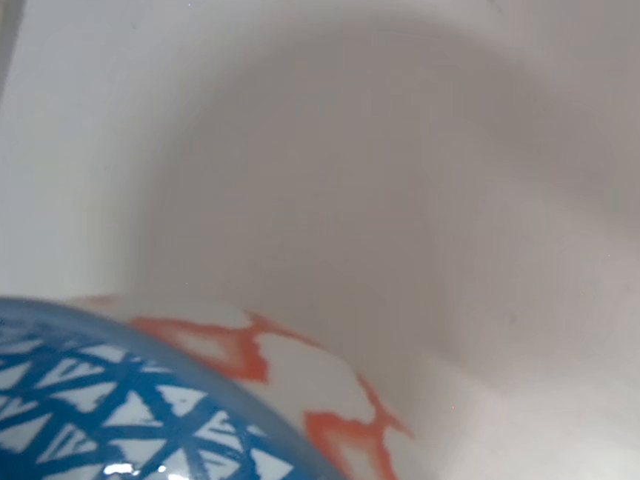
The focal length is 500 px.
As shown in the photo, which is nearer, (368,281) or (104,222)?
(368,281)

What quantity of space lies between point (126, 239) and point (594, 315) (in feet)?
0.391

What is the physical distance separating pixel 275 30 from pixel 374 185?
0.039 m

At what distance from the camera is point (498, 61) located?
10.5 cm

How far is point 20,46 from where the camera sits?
0.152 m

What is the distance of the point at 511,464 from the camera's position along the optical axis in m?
0.114

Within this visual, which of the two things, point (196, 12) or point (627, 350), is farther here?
point (196, 12)

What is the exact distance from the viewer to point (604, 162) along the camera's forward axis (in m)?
0.098

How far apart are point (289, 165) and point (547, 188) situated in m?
0.061

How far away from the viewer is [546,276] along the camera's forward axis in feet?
0.346

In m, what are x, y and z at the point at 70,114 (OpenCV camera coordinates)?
(-0.058, -0.028, 0.149)

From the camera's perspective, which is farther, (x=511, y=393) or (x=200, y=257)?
(x=200, y=257)

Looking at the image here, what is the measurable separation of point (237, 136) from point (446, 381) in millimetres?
75

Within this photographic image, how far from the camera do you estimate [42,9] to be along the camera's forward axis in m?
0.148

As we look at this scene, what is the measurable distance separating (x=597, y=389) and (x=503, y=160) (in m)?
0.055

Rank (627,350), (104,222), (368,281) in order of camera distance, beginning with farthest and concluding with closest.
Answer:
1. (104,222)
2. (368,281)
3. (627,350)

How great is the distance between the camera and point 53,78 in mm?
150

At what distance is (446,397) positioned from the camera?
0.118 metres

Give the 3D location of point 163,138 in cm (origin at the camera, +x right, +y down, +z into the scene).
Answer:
(-3.5, -2.2, 14.0)

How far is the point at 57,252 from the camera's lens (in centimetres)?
15.7

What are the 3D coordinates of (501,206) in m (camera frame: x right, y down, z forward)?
(0.041, -0.007, 0.108)

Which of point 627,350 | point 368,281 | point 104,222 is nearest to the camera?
point 627,350
